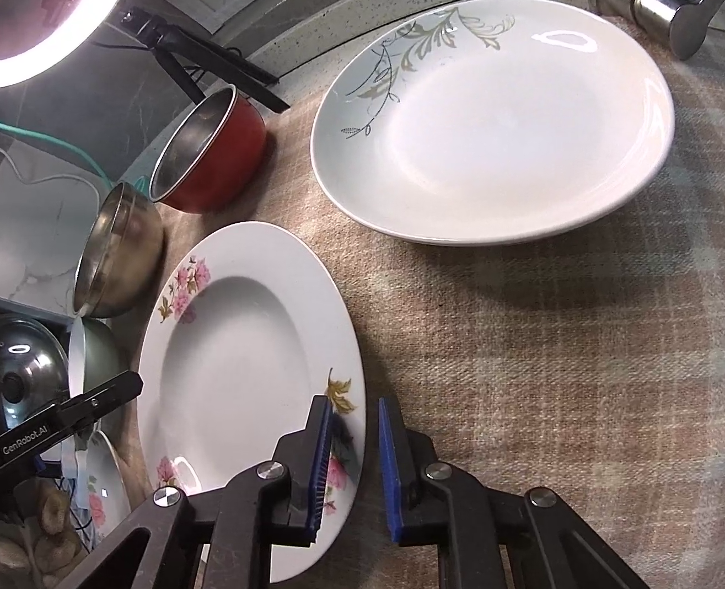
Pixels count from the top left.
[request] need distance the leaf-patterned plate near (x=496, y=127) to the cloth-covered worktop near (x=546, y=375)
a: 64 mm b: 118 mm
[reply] b
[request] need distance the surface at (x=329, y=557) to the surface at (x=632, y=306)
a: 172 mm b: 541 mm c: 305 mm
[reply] a
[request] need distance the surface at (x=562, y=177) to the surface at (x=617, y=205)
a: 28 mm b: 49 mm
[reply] b
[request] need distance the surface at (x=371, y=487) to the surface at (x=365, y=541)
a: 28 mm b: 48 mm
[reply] a
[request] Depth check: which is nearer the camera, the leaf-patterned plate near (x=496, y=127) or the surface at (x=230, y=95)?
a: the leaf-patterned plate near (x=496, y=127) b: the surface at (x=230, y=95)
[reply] a
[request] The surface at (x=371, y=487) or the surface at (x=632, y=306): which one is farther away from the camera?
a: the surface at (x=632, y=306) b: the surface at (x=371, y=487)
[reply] b
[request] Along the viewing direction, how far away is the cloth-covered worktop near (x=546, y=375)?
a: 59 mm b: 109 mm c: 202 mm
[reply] b
